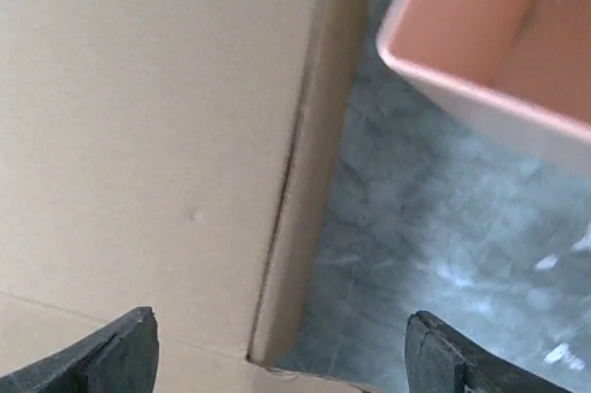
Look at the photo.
<question>To slide the box at <581, 37> to the nearest side edge of the photo, which way should it move, right or left?</question>
<answer>right</answer>
<question>If the robot turned its wrist camera as little as possible so that the cardboard at <91, 107> just slipped out of view, would it turn left or right?</question>
<answer>right</answer>
<question>From the point of view of a person staring straight into this camera, is the cardboard at <91, 107> toward their right or left?</question>
<answer>right</answer>
